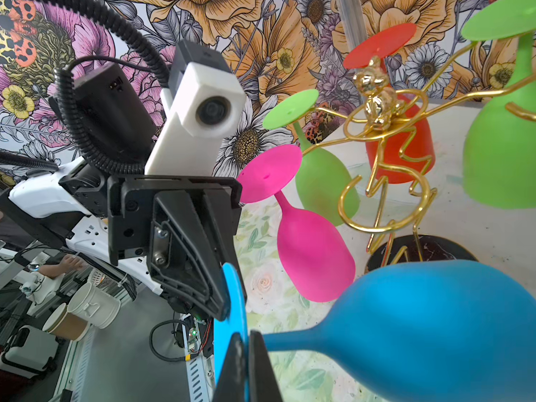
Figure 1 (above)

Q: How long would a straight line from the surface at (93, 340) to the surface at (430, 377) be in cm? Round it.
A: 91 centimeters
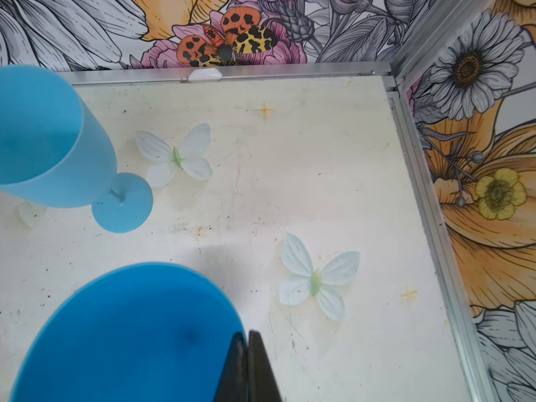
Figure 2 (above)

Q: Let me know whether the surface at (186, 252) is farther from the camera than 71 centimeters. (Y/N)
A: N
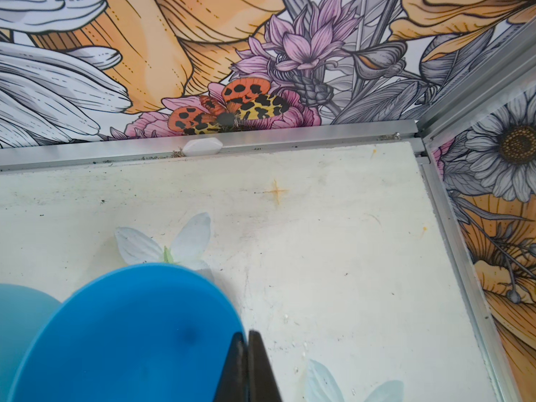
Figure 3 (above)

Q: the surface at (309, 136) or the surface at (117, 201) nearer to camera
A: the surface at (117, 201)
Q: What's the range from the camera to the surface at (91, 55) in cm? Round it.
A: 20 centimeters
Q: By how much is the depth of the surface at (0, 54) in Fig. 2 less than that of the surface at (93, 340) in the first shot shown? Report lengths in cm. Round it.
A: 38 centimeters
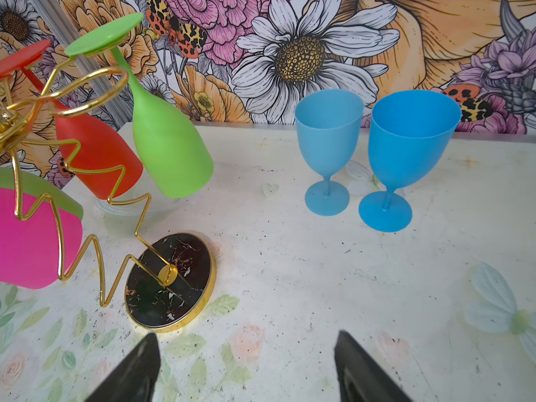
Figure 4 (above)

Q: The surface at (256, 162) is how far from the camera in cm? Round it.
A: 53 centimeters
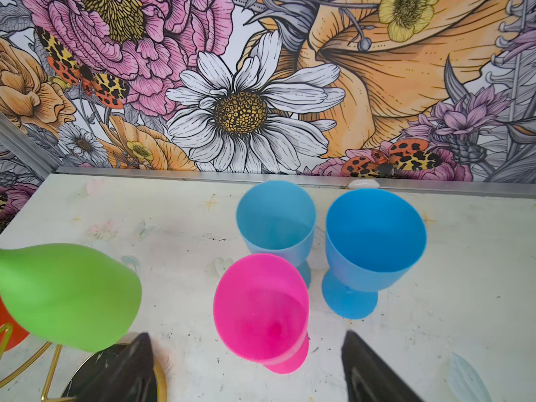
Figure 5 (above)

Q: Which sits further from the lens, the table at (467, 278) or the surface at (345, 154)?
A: the surface at (345, 154)
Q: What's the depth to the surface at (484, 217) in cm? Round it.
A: 40 centimeters
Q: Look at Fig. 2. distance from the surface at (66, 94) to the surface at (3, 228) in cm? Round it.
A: 23 centimeters
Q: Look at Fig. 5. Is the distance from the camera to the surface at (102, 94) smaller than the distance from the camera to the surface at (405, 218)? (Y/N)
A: N
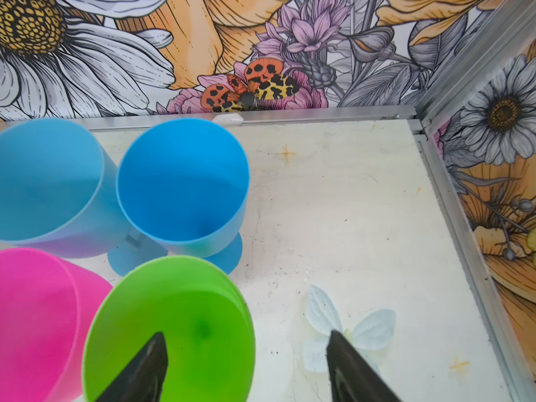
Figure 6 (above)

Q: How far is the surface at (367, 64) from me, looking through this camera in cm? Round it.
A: 37 centimeters
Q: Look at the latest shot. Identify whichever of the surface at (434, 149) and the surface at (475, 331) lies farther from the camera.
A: the surface at (434, 149)
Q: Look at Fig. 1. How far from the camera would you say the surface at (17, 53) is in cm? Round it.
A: 47 centimeters
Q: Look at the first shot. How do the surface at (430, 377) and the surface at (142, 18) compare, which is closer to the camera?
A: the surface at (430, 377)
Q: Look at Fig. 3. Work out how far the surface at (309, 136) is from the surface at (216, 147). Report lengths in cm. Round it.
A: 13 centimeters
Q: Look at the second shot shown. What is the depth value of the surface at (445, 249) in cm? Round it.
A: 40 centimeters
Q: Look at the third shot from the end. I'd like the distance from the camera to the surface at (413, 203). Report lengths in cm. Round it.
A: 40 centimeters
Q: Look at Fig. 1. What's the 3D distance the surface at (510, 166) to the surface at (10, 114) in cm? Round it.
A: 87 centimeters
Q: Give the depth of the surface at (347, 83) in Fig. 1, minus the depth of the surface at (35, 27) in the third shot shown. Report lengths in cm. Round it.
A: 67 centimeters
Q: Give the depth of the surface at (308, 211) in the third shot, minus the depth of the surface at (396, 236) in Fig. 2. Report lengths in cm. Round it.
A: -5 centimeters
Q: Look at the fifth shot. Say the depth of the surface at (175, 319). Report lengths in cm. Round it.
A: 36 centimeters
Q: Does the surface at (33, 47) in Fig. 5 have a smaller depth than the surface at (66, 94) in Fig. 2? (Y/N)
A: N
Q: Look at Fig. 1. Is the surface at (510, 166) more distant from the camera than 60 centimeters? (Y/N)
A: N
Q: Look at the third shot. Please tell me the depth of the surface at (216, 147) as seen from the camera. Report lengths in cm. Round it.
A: 31 centimeters
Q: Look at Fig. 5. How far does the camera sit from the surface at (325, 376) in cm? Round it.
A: 30 centimeters
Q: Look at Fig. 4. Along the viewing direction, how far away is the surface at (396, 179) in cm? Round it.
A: 31 centimeters
